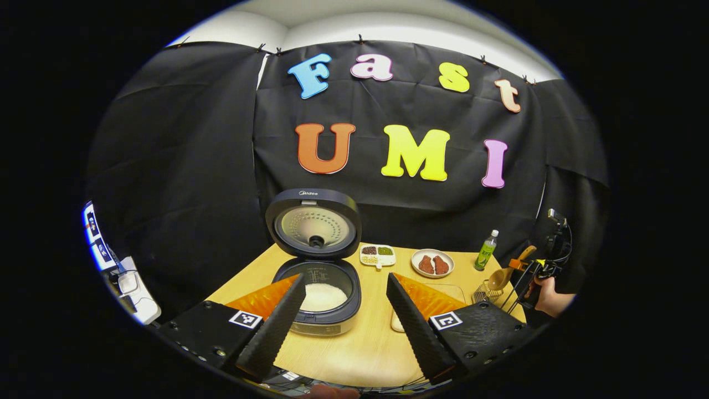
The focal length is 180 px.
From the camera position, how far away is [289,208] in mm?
346

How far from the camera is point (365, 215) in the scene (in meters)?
0.890

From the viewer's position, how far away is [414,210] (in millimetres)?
851

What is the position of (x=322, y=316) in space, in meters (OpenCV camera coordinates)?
(-0.060, 0.258, 0.276)

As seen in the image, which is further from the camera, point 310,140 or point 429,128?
point 310,140

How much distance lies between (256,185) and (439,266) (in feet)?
3.462

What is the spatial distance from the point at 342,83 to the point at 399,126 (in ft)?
1.342

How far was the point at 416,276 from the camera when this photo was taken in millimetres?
566

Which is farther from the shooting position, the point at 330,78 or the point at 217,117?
the point at 330,78

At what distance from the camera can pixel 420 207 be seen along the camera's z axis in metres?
0.844

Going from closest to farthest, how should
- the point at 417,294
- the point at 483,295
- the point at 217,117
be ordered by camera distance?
the point at 417,294 < the point at 483,295 < the point at 217,117

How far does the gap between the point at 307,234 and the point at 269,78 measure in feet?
3.621

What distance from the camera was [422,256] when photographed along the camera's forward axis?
68.5cm

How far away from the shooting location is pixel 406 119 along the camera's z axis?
744 millimetres

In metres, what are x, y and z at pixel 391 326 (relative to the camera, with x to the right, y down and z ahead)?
(0.104, 0.373, 0.348)

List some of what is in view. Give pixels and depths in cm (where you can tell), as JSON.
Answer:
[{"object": "rice cooker", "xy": [324, 310]}, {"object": "wooden spoon", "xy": [500, 278]}, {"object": "divided side dish", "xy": [377, 255], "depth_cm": 69.0}, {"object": "wooden table", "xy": [366, 344]}, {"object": "clear tray", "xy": [443, 288]}, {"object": "wire chopstick holder", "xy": [483, 292]}]

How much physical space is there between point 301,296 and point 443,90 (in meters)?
1.031

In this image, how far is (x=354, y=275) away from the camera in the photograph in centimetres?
41.0
